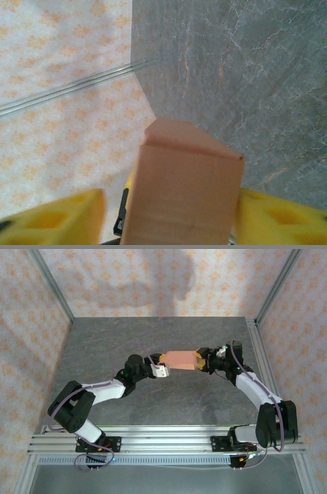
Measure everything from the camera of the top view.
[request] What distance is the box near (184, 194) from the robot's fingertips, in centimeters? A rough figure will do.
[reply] Roughly 2 cm
